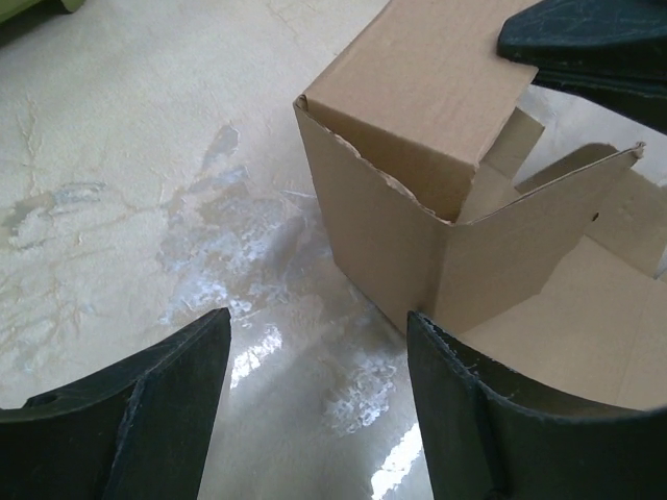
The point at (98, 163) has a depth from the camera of 8 inches.
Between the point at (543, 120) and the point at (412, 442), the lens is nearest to the point at (412, 442).
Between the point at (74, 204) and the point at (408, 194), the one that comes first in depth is the point at (408, 194).
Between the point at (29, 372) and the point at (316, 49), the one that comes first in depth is the point at (29, 372).
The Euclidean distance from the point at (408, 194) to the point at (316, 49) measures 8 inches.
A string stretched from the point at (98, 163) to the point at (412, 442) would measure 8 inches.
